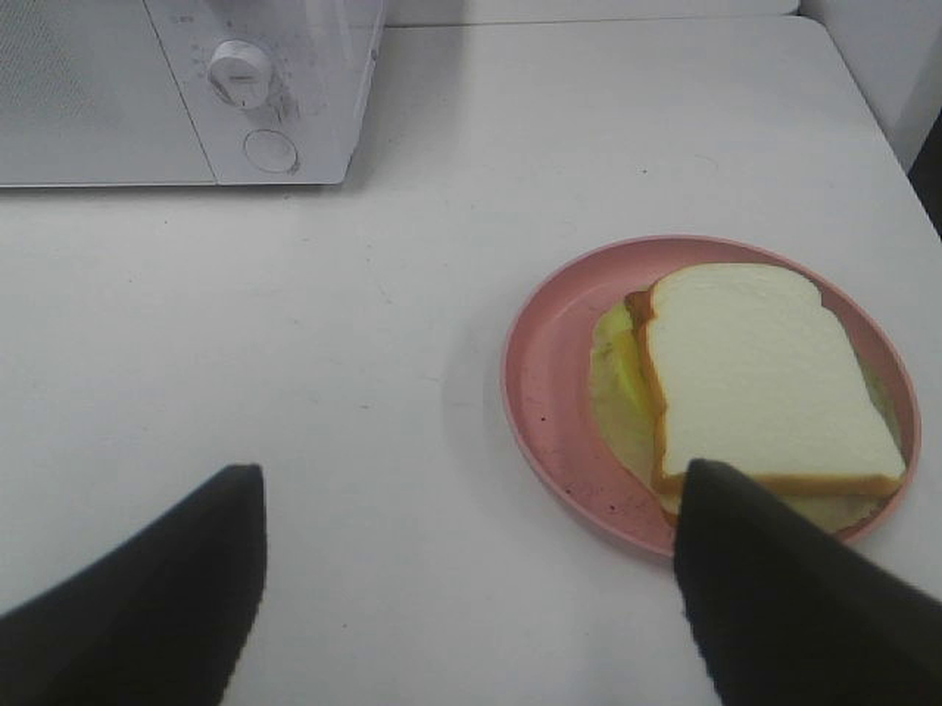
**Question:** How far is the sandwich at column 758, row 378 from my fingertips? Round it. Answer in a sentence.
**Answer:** The fingertips are 27 centimeters from the sandwich at column 758, row 378.

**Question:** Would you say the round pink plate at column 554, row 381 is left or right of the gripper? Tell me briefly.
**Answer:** Right, I think.

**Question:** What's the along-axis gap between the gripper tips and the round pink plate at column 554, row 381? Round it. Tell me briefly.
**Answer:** Estimated 28 centimeters.

